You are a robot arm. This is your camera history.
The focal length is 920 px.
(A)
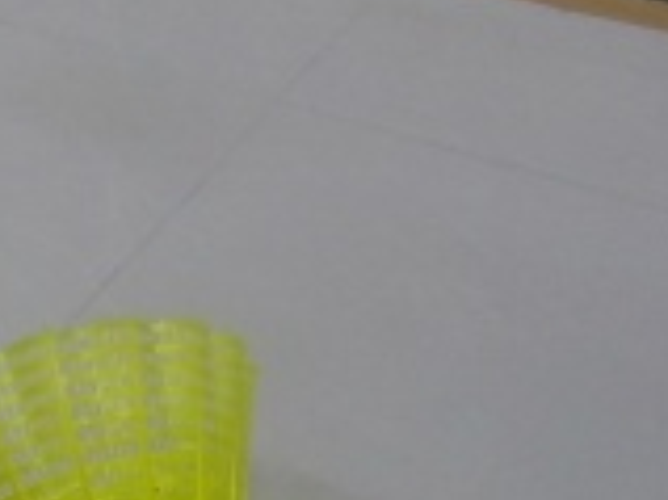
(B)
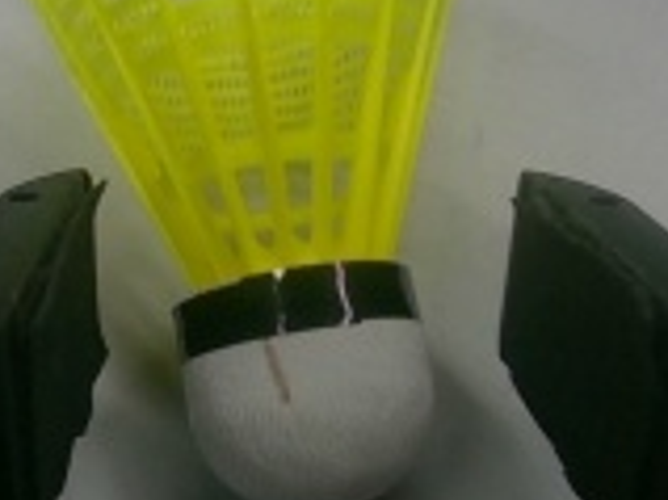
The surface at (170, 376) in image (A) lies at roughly 14 cm from the camera.
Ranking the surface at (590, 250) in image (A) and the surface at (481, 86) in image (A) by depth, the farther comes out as the surface at (481, 86) in image (A).
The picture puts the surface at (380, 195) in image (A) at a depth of 28 cm.
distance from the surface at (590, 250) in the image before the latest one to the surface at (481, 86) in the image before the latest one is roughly 10 cm
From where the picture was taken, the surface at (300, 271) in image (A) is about 25 cm away.
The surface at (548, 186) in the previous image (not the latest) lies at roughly 30 cm from the camera.
